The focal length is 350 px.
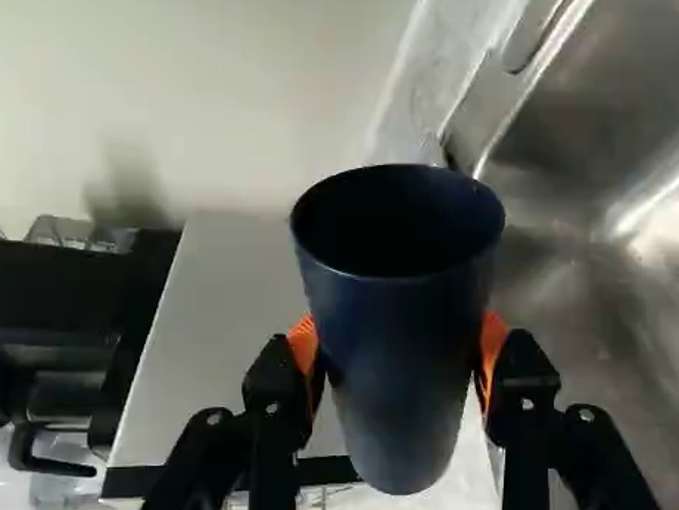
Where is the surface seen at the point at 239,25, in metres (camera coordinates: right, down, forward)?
(-0.115, -0.268, 0.433)

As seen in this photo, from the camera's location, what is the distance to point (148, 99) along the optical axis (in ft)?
1.683

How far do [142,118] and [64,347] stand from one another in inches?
12.30

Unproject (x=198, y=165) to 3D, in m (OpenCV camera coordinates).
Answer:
(-0.219, -0.141, 0.600)

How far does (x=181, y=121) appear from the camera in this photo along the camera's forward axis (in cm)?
53.7

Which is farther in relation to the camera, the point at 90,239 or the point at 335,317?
the point at 90,239

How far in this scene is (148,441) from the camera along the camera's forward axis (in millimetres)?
392

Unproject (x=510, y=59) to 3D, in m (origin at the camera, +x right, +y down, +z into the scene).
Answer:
(0.174, -0.201, 0.337)

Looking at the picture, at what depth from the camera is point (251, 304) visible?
1.645 feet

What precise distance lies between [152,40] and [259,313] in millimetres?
353

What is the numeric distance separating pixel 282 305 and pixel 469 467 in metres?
0.304

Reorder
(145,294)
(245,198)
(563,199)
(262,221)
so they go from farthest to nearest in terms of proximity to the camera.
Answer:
1. (245,198)
2. (262,221)
3. (145,294)
4. (563,199)

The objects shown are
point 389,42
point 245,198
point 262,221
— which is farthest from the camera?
point 245,198

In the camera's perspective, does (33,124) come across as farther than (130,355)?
Yes

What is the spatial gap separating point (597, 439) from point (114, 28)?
1.894ft

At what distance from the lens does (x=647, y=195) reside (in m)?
0.348

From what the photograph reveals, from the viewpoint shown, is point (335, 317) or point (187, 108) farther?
point (187, 108)

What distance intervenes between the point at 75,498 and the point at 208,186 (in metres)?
0.529

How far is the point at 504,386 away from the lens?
0.397 feet

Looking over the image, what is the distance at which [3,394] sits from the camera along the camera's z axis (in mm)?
555

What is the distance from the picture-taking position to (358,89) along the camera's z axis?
1.587 ft

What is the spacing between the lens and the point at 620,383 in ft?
0.957

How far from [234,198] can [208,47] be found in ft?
0.827
